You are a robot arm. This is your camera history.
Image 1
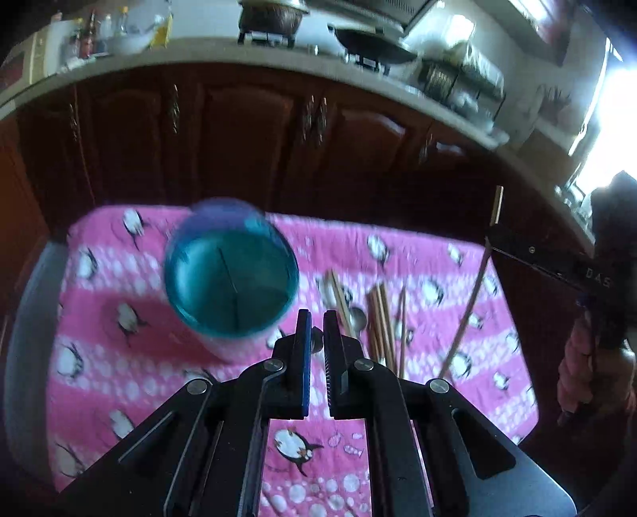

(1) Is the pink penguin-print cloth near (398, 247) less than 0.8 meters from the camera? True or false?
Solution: True
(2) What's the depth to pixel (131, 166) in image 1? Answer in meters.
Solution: The depth is 0.604 meters.
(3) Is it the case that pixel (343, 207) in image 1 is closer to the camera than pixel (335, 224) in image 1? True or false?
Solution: False
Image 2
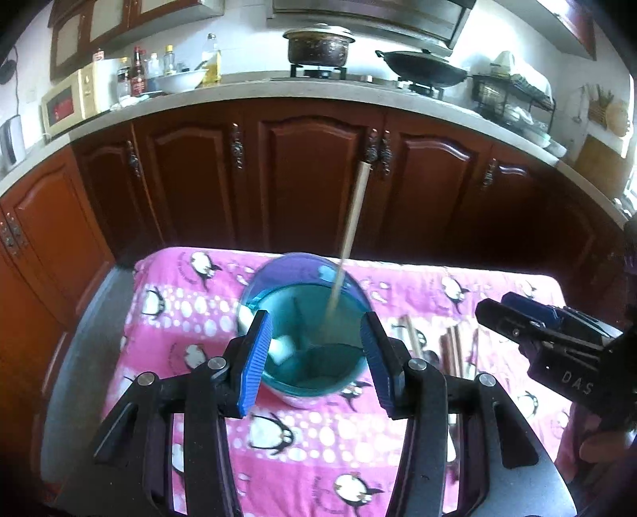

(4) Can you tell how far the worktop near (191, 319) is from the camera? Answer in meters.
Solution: Maybe 0.307 meters.
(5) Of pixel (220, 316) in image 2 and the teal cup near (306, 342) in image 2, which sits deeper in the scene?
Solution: The more distant is pixel (220, 316) in image 2.
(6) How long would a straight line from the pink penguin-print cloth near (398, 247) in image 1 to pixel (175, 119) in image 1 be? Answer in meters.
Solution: ~0.689 meters
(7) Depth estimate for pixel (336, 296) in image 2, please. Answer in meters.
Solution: The camera is 0.229 meters from pixel (336, 296) in image 2.
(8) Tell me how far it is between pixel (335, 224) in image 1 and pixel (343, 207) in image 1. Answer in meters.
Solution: Best guess: 0.577 meters.
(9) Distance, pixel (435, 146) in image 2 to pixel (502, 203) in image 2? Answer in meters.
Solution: About 0.400 meters apart.
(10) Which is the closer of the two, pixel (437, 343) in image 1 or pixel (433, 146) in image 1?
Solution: Pixel (437, 343) in image 1 is closest.
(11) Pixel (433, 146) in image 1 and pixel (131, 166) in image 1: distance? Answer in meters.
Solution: 1.073 meters
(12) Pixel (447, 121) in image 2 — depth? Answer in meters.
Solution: Depth: 0.566 meters.
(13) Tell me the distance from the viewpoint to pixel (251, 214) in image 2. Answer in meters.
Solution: Approximately 0.817 meters.
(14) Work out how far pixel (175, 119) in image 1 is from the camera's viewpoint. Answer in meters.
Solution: Pixel (175, 119) in image 1 sits about 0.545 meters away.
